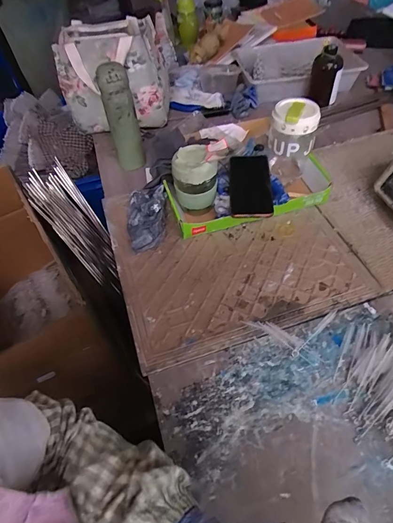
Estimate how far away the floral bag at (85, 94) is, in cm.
84.6
